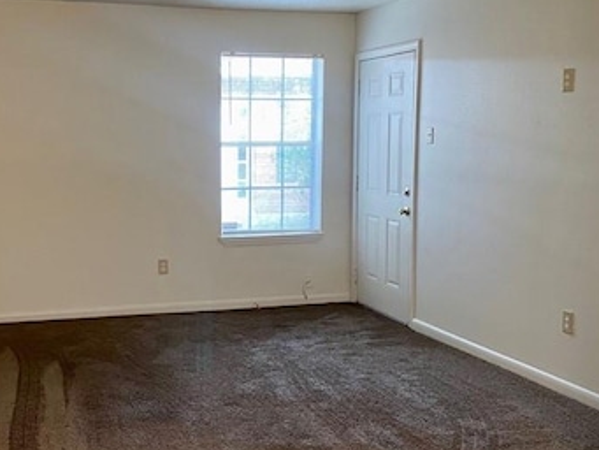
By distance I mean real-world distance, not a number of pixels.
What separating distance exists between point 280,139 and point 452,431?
313 cm

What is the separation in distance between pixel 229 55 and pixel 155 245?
1509 mm

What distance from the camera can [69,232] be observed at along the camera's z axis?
561 centimetres

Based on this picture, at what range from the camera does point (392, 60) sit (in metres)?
5.74

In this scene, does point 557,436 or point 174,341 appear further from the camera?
point 174,341

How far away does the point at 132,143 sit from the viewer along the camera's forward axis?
18.8 feet

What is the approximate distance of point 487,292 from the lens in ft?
15.9

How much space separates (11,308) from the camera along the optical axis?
553cm

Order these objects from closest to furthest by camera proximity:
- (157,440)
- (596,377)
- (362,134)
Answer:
(157,440)
(596,377)
(362,134)

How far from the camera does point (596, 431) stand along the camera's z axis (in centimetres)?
370

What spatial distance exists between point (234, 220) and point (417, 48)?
186cm

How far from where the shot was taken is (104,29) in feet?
18.2

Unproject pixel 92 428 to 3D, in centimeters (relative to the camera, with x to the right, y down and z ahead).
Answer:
(-94, 92, 353)

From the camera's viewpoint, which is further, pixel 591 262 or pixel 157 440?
pixel 591 262

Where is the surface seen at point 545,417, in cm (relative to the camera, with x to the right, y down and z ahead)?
(115, 91, 387)

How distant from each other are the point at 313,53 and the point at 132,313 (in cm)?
240

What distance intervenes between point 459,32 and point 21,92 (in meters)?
2.92

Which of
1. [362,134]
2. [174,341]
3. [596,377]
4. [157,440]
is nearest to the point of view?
[157,440]

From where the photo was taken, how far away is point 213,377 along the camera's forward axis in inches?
171

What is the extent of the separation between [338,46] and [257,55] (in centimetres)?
65

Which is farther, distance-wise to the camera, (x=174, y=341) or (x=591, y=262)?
(x=174, y=341)

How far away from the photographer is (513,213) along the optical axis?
4.60 m

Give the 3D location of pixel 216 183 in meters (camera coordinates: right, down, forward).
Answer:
(-0.63, -0.31, 5.98)
